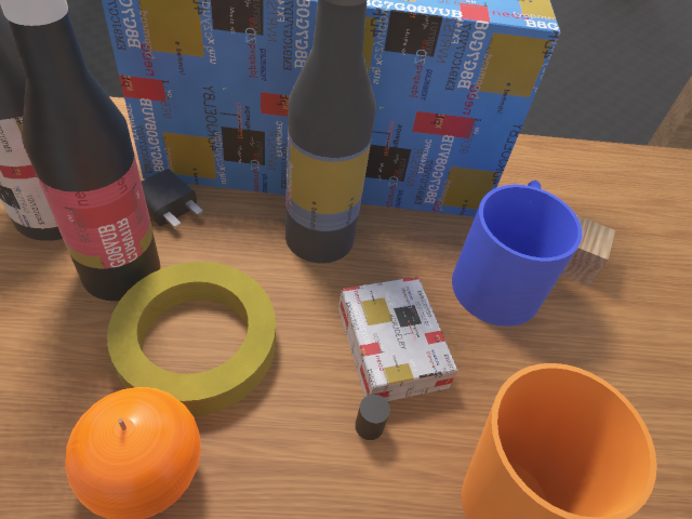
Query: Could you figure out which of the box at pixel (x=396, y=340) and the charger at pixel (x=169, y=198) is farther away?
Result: In terms of distance to the camera, between the box at pixel (x=396, y=340) and the charger at pixel (x=169, y=198) the larger belongs to the charger.
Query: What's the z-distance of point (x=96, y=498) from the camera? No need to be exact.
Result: The camera's distance to point (x=96, y=498) comes out to 0.31 m.
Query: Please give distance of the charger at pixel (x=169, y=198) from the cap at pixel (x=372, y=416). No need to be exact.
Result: Measured point to point, the charger at pixel (x=169, y=198) and the cap at pixel (x=372, y=416) are 0.25 m apart.
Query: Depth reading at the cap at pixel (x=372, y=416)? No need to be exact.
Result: The camera depth at the cap at pixel (x=372, y=416) is 0.37 m.
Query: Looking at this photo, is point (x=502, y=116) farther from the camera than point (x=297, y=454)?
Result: Yes.
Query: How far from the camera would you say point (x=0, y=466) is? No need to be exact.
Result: The camera sees point (x=0, y=466) at a depth of 0.36 m.
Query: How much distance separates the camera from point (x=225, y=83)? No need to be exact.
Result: The camera is separated from point (x=225, y=83) by 0.44 m.
